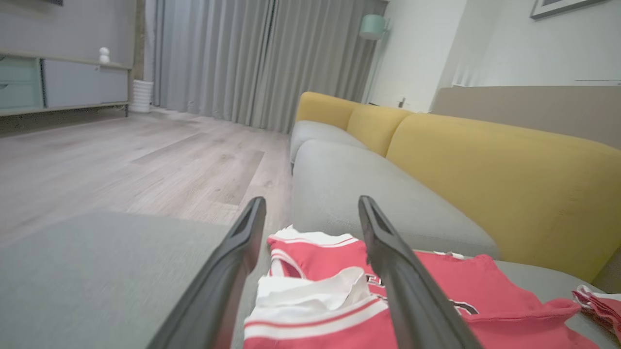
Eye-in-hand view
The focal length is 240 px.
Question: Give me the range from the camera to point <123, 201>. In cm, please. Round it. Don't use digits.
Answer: One hundred one centimetres.

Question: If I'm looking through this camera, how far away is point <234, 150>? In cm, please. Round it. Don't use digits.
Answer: Two hundred fourteen centimetres.

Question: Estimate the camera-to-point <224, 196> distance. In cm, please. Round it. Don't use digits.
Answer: One hundred twenty-seven centimetres.

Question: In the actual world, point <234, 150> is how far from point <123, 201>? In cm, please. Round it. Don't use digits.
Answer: One hundred twenty centimetres.

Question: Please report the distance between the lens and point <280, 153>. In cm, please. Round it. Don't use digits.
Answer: Two hundred thirty-seven centimetres.

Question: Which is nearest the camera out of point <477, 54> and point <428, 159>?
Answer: Point <428, 159>.

